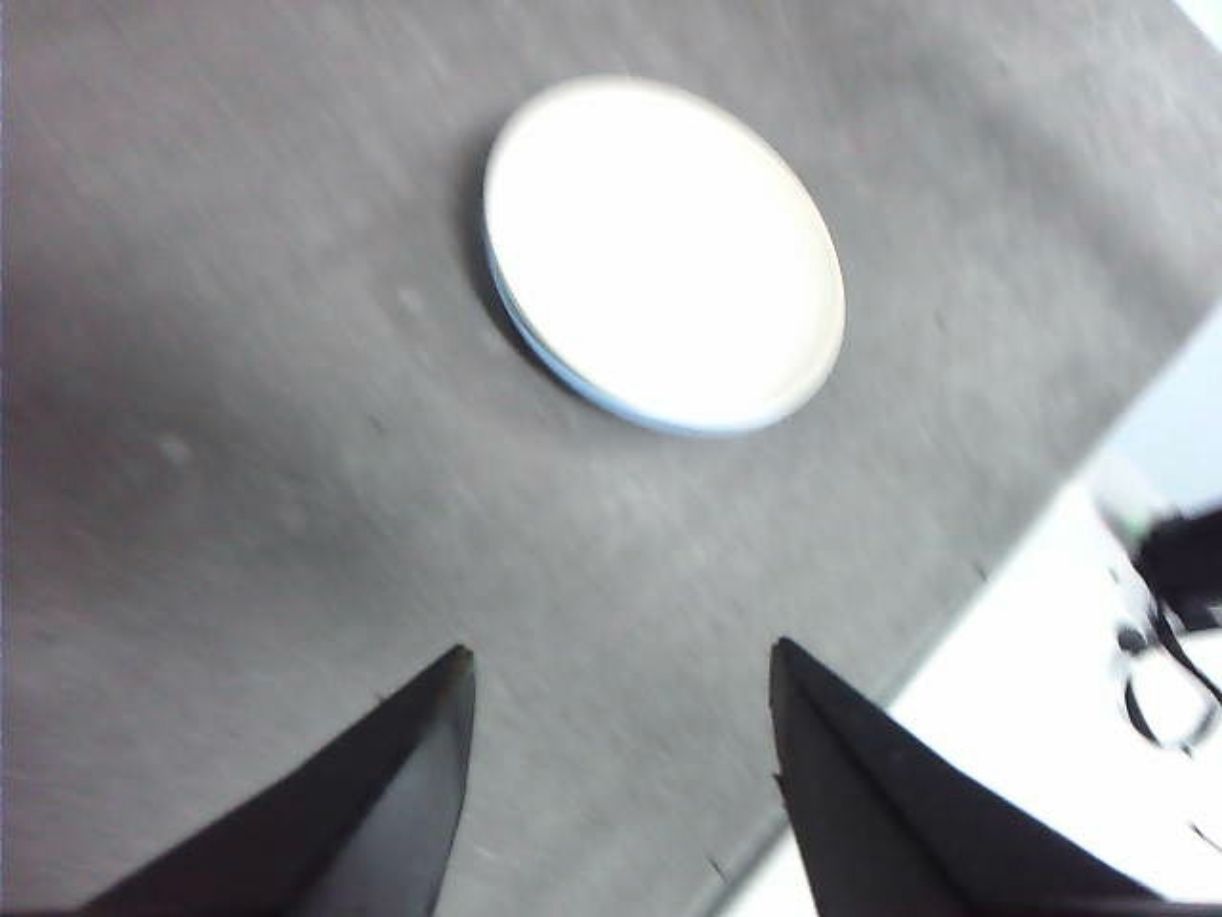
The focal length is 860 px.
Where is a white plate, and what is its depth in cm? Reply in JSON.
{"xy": [663, 256], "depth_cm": 47.7}
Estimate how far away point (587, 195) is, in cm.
47.0
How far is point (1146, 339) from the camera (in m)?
0.601
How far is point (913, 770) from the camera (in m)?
0.085
